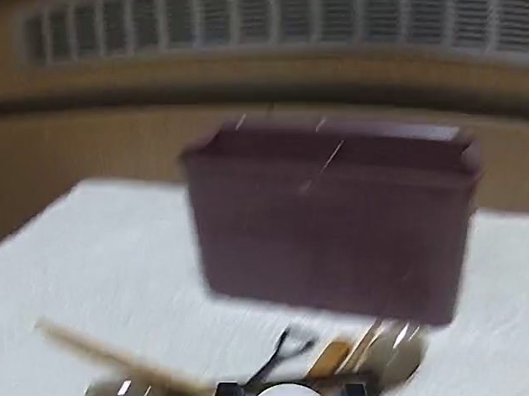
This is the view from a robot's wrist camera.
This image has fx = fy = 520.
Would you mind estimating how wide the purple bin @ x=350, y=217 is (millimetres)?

174 millimetres

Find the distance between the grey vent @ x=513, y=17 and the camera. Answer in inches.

14.1 inches

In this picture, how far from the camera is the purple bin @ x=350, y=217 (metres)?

0.298 metres

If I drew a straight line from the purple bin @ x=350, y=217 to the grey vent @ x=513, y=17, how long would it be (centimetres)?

23.6 centimetres

